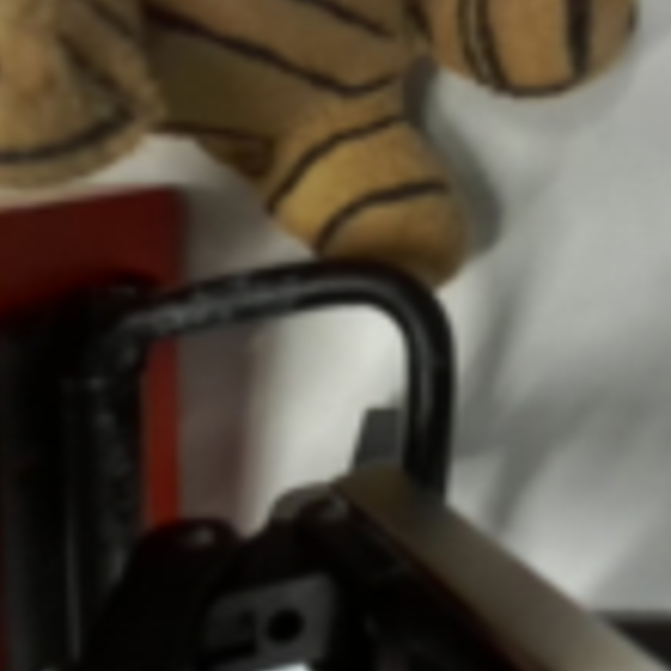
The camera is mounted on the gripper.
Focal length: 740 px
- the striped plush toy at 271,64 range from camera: 4.7 inches
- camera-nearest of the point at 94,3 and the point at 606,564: the point at 94,3
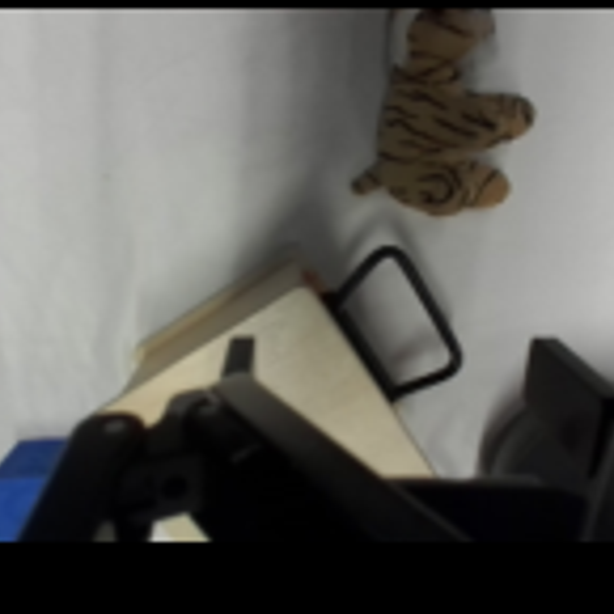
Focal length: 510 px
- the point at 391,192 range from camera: 12.9 inches
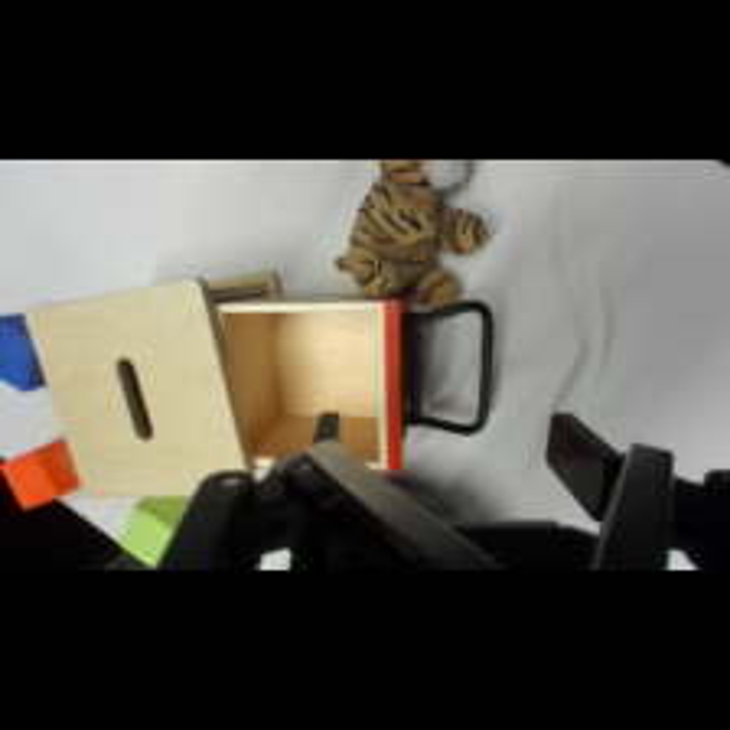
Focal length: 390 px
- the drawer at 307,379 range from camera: 14.3 inches
